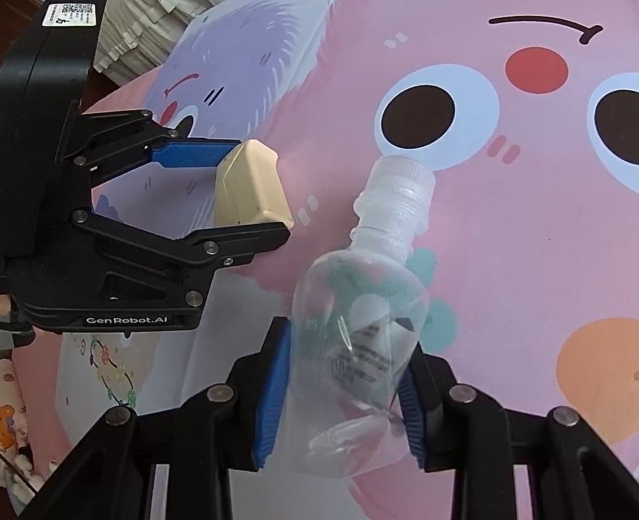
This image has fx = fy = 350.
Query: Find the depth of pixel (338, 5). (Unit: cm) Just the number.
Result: 24.7
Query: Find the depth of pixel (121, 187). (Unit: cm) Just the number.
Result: 38.4
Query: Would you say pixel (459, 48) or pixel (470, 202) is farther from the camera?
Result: pixel (459, 48)
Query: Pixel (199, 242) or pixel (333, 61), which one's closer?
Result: pixel (199, 242)
